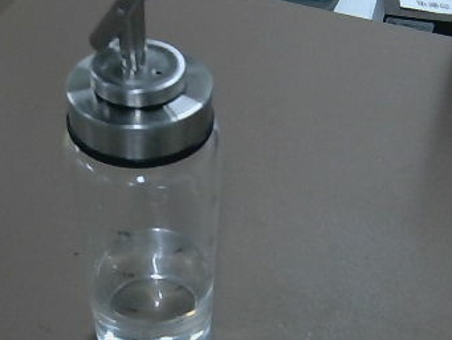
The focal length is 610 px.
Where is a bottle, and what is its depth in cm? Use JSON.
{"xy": [143, 134], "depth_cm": 20.0}
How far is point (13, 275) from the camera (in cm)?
35.7
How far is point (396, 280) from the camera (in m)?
0.364
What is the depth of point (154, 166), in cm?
20.9
